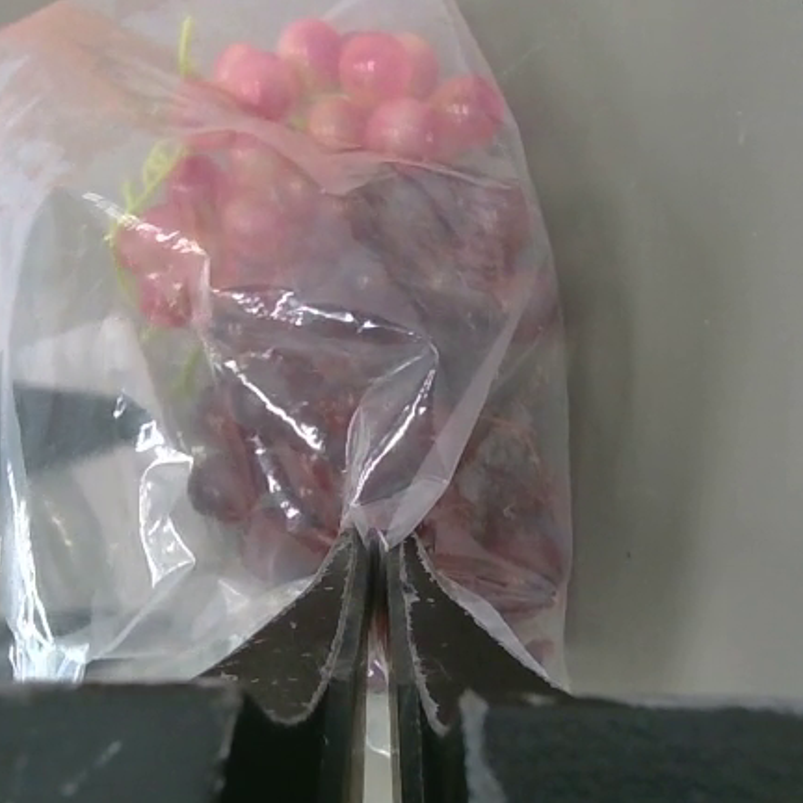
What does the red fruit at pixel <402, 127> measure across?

1.9 cm

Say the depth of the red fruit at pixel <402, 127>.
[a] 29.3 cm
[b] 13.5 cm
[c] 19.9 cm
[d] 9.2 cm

[c]

